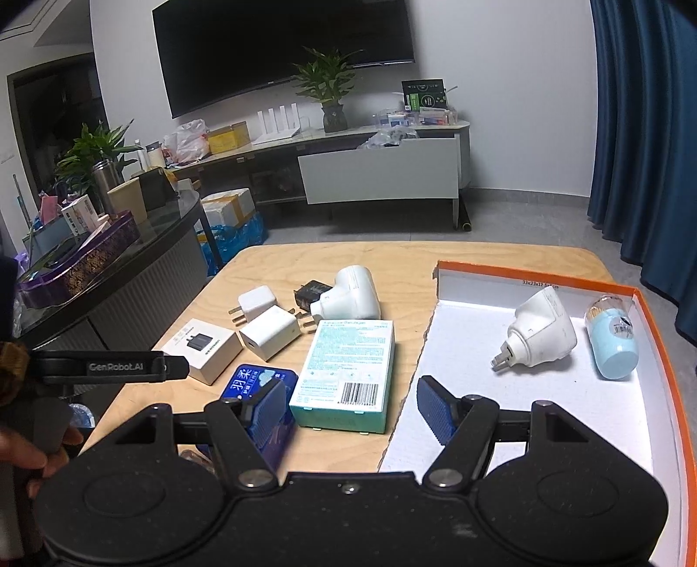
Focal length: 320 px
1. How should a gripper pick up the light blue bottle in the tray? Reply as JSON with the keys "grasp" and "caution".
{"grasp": "close the jaws around the sides of the body", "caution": "use gentle force so the bottle is not crushed or tipped over"}
2. Now find how far the green box at (x=343, y=371) is from the light blue jar at (x=614, y=344). Tell me briefly.
About 228 mm, straight-line.
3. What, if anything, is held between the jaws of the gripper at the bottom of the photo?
The gripper's jaws are open and hold nothing.
4. Guess how far the wooden table at (x=392, y=257) is from the lens. Tell me briefly.
Estimated at 438 mm.
5. Between the orange-rimmed tray at (x=595, y=414) and the spot at (x=415, y=314), which is nearer the lens? Answer in a sentence.
That would be the orange-rimmed tray at (x=595, y=414).
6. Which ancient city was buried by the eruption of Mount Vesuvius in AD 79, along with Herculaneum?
The city of Pompeii was buried by that eruption.
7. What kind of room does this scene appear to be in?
It appears to be a living room with a wall-mounted television.
